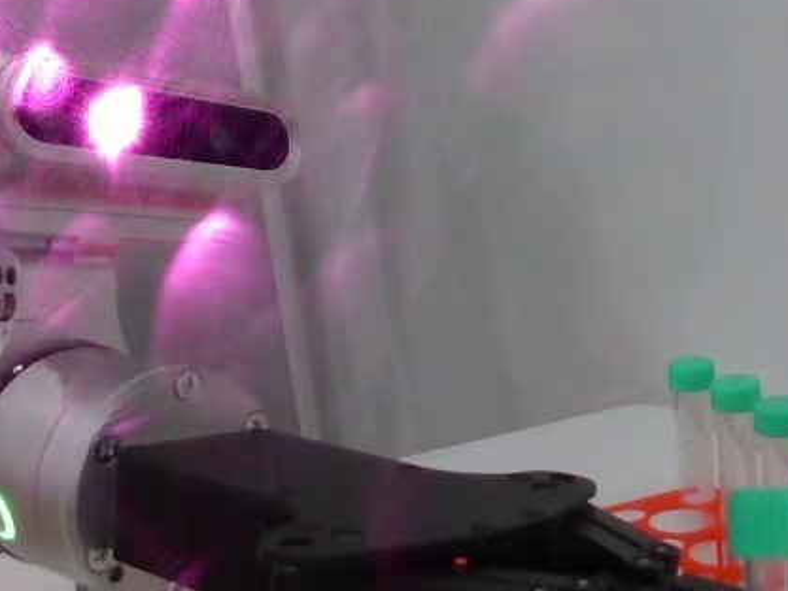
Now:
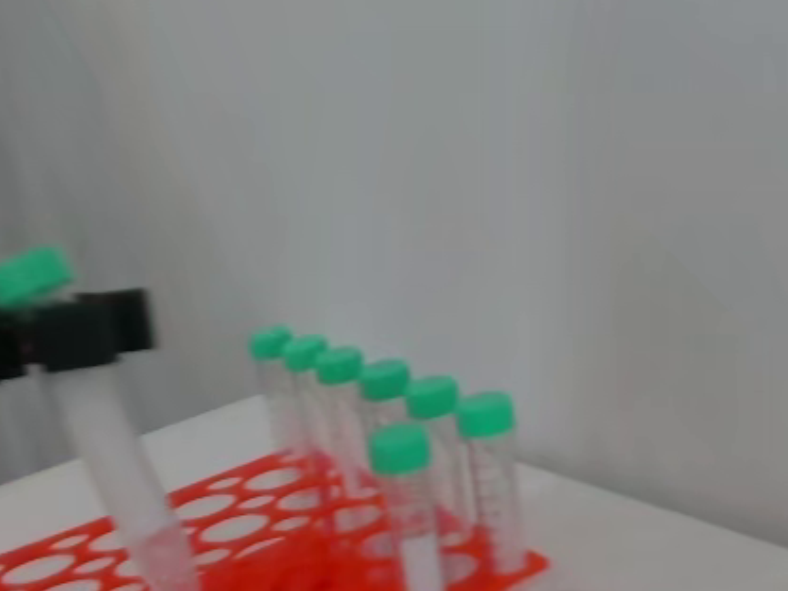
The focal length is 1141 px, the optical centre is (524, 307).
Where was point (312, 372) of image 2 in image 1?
[745, 417]
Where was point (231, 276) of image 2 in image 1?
[611, 279]
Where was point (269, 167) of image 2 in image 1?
[672, 172]
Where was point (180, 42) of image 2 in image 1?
[594, 36]
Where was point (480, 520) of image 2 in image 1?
out of view
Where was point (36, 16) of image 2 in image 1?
[448, 0]
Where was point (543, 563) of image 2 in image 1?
out of view
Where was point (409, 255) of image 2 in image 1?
out of view
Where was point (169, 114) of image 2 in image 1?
[570, 108]
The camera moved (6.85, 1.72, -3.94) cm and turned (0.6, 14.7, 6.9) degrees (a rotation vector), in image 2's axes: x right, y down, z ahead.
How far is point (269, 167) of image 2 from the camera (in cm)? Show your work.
Same point in image 1: (672, 172)
Lens distortion: small
Corrected for the turn = (672, 172) rotated by (-0.6, -14.7, -6.9) degrees = (362, 185)
Shift in x = 362 - 269 = 93 px
Pixels from centre = 362 - 524 = -162 px
Depth = (focal length * move right - pixels from centre * move ahead) / shift = (1141 * 6.85 - (-162) * (-3.94)) / 93 = (7815.85 - 638.28) / 93 = 7177.57 / 93 = 77.2 cm
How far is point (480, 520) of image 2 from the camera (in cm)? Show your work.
Same point in image 1: out of view, so can't triangulate
Depth by eye ~ 42.6 cm
